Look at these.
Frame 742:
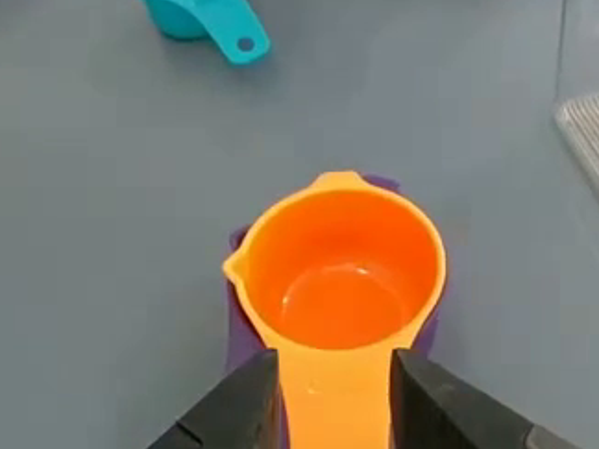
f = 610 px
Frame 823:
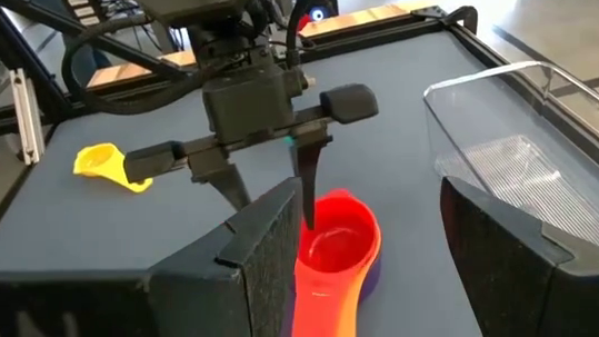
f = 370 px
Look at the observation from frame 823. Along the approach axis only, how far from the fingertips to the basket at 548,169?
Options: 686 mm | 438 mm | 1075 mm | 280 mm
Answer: 280 mm
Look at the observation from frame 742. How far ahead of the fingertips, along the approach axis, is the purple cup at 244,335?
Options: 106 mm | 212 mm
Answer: 106 mm
